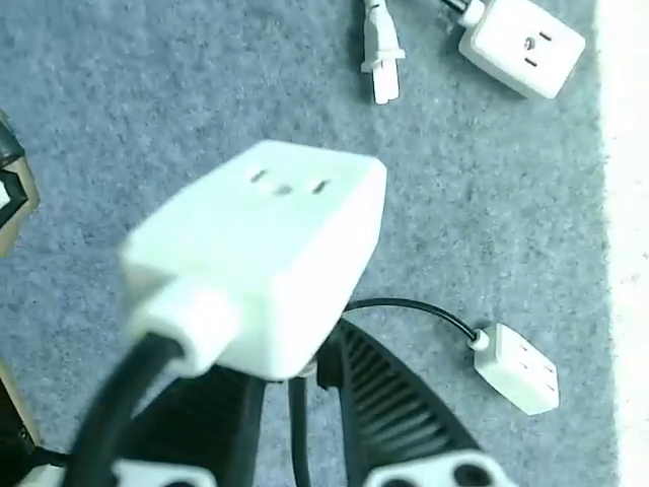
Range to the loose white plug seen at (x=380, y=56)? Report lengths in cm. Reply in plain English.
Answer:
Somewhere near 20.0 cm.
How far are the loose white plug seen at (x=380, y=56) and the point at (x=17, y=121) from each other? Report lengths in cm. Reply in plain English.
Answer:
roughly 16.6 cm
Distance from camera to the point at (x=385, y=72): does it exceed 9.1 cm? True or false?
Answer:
True
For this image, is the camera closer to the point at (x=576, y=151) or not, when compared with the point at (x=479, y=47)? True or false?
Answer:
False
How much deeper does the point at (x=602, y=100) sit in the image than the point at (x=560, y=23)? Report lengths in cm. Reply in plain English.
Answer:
3.4 cm, approximately.
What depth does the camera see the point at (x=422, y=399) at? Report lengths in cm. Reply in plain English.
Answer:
Close to 9.5 cm.
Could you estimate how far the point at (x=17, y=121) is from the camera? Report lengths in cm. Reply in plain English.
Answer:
That's 20.7 cm.
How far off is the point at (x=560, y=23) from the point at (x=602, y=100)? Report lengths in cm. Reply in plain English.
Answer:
Somewhere around 5.7 cm.
